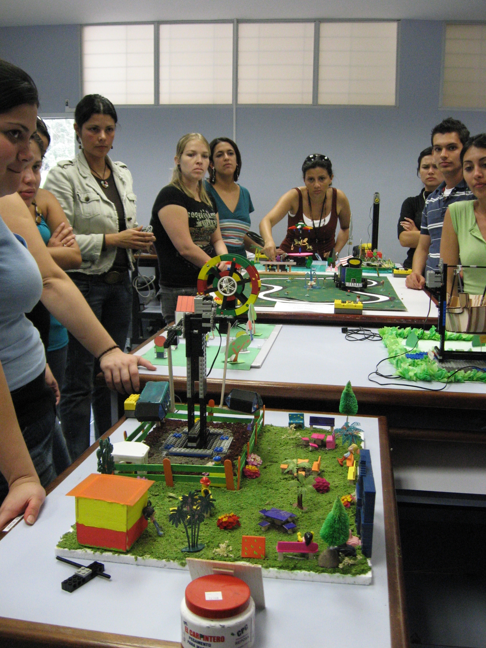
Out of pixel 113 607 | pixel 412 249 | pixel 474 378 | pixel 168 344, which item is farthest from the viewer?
pixel 412 249

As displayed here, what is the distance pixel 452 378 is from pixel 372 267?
219 centimetres

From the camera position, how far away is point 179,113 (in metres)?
6.48

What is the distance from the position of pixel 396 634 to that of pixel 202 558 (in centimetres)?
30

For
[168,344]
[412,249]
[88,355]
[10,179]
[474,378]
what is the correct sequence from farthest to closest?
[412,249] > [88,355] > [474,378] > [168,344] > [10,179]

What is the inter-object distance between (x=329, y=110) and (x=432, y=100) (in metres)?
1.14

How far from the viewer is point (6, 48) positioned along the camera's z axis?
6688 mm

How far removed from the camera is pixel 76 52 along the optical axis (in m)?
6.56

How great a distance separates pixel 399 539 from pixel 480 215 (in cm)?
166

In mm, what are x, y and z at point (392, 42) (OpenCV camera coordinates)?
(1683, -3166, 6098)

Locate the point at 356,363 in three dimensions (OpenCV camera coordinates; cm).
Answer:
(37, 13, 178)

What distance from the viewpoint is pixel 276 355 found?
6.17ft

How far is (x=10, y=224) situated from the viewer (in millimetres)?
1265

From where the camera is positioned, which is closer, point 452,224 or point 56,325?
point 56,325

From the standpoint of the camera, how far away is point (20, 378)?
1098 millimetres

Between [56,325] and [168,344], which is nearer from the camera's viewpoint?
[168,344]

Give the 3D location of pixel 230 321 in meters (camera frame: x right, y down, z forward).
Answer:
(-0.03, -0.01, 1.33)

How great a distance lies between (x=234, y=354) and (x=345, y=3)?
5.25m

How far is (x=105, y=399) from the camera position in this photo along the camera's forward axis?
2.24 metres

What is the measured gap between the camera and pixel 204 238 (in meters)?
2.60

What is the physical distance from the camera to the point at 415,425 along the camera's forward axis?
5.21 ft

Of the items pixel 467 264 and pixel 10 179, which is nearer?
pixel 10 179

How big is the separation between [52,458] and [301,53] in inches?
238
